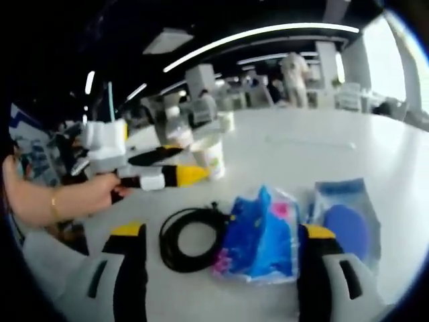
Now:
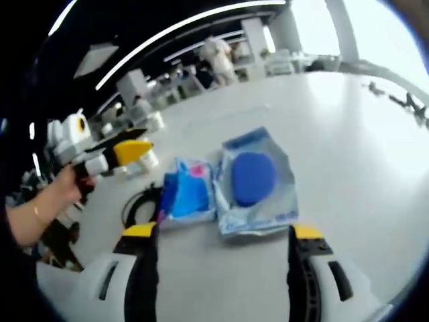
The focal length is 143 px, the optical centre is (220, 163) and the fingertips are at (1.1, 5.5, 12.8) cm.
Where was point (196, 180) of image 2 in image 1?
[279, 222]
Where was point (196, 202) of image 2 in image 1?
[277, 254]
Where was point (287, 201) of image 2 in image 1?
[369, 279]
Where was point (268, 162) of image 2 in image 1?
[362, 225]
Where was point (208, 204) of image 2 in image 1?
[291, 262]
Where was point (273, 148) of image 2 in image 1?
[368, 209]
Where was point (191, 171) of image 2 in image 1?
[274, 208]
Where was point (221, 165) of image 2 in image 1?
[312, 212]
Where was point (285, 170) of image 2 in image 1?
[375, 240]
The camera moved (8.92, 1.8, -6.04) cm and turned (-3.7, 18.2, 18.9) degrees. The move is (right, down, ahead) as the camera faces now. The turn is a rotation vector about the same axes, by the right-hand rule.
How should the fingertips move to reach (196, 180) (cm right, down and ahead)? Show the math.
Match in image 1: (279, 222)
Lens distortion: too large to triangulate
Depth ≈ 26.0 cm
Right of the camera ≈ -4.5 cm
Down from the camera ≈ 3.0 cm
Offset = (right, down, depth) - fingertips = (-4.5, 3.0, 26.0) - (1.1, 5.5, 12.8) = (-5.6, -2.5, 13.2) cm
Between the fingers? no
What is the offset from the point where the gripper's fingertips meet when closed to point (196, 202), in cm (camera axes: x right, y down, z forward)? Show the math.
Match in image 1: (277, 254)
Lens distortion: too large to triangulate
Depth ≈ 22.3 cm
Right of the camera ≈ -3.9 cm
Down from the camera ≈ 6.2 cm
Offset = (right, down, depth) - fingertips = (-3.9, 6.2, 22.3) - (1.1, 5.5, 12.8) = (-5.0, 0.7, 9.5) cm
Between the fingers? no
